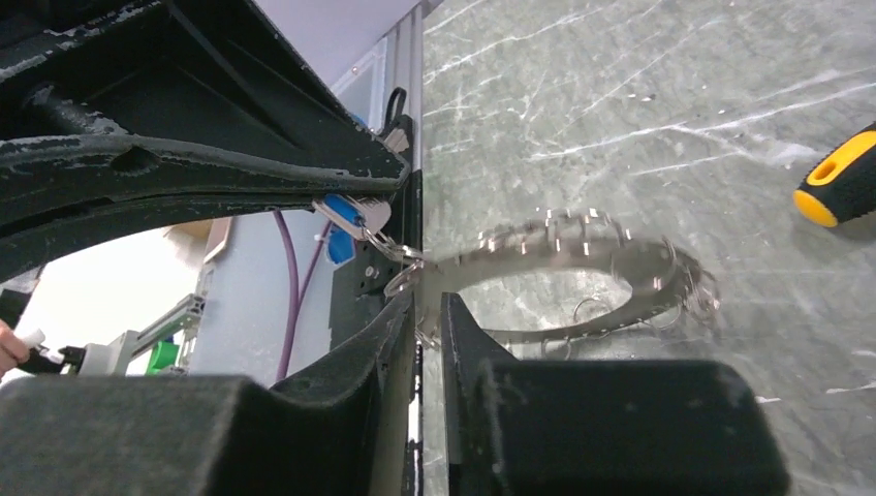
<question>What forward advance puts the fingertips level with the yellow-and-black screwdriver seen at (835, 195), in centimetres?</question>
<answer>It's 5.3 cm.</answer>
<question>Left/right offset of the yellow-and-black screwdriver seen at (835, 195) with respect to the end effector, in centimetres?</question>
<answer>Maybe 16.6 cm to the right.</answer>
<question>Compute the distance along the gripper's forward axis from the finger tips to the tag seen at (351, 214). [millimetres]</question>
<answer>Estimated 17 mm.</answer>
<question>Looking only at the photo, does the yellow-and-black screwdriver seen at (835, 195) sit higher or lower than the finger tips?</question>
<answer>The yellow-and-black screwdriver seen at (835, 195) is higher in the photo.</answer>
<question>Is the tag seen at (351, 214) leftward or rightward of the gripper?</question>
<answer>Left, that's it.</answer>
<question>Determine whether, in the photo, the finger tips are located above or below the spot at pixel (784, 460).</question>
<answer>In the photo, the finger tips are above the spot at pixel (784, 460).</answer>
